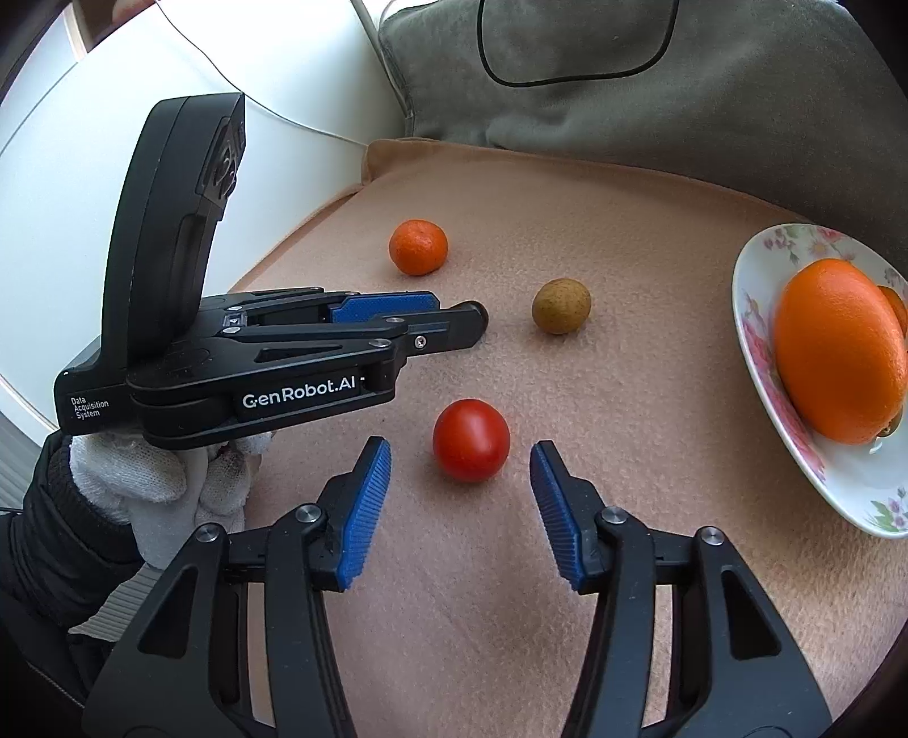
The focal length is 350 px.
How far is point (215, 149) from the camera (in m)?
0.065
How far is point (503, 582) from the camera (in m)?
0.109
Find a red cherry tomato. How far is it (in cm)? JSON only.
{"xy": [471, 439], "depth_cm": 12.5}
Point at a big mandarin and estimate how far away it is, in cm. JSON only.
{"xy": [417, 247], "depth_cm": 22.3}
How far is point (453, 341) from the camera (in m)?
0.157
